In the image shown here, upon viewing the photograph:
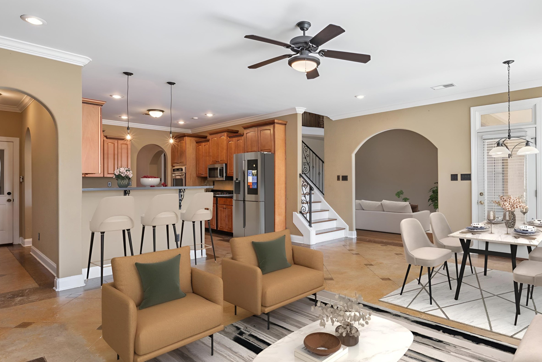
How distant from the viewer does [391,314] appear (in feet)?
11.0

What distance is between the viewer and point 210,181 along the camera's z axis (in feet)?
32.2

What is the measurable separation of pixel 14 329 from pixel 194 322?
1949 millimetres

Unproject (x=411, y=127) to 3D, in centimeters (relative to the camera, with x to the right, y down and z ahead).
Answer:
(278, -106, 658)

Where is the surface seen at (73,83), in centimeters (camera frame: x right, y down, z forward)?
(-242, -119, 443)

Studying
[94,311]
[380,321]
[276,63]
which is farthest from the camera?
[276,63]

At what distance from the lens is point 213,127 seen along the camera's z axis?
372 inches

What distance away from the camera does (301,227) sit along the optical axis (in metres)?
7.23

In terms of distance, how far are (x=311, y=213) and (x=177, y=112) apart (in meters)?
3.72

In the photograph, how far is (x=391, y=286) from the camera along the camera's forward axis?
13.7ft

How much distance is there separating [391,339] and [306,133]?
8982 mm

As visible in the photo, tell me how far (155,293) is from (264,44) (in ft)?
9.10

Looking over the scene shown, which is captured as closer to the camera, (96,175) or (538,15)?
(538,15)

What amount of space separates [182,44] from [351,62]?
2.10m

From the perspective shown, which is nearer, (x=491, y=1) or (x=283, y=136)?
(x=491, y=1)

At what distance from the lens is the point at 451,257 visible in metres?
5.23

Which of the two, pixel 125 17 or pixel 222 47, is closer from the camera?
pixel 125 17

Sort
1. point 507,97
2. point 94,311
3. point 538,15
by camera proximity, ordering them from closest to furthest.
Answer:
point 538,15
point 94,311
point 507,97

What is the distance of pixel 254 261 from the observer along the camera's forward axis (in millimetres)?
3513

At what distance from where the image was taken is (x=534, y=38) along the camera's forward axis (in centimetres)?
347

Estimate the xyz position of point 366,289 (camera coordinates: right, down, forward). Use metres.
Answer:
(1.18, 1.33, 4.10)

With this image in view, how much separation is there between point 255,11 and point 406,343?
9.57 ft

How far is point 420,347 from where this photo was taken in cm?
268
